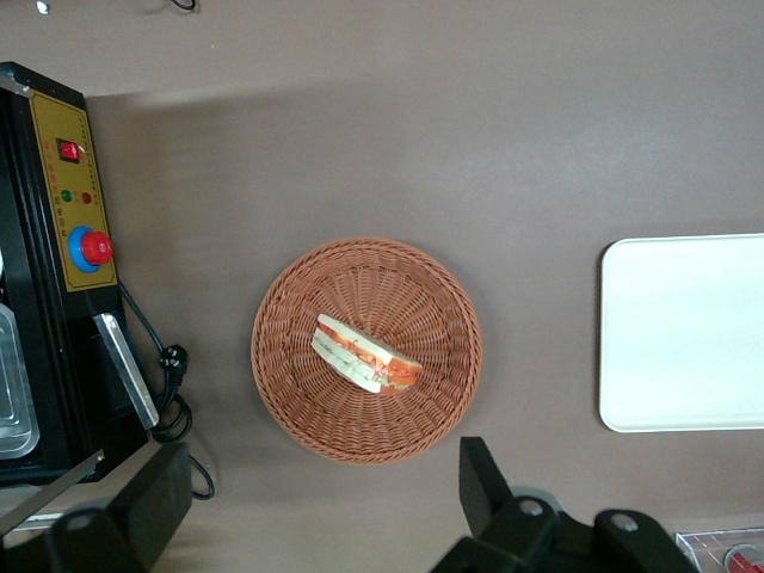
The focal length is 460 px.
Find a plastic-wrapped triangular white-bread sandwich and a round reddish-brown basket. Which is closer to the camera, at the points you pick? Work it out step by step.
Plastic-wrapped triangular white-bread sandwich: at (375, 367), depth ≈ 51.7 cm
Round reddish-brown basket: at (377, 285), depth ≈ 61.4 cm
Depths: 51.7 < 61.4
Answer: plastic-wrapped triangular white-bread sandwich
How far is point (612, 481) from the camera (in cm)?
65.2
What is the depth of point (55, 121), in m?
0.54
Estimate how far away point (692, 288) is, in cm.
61.1
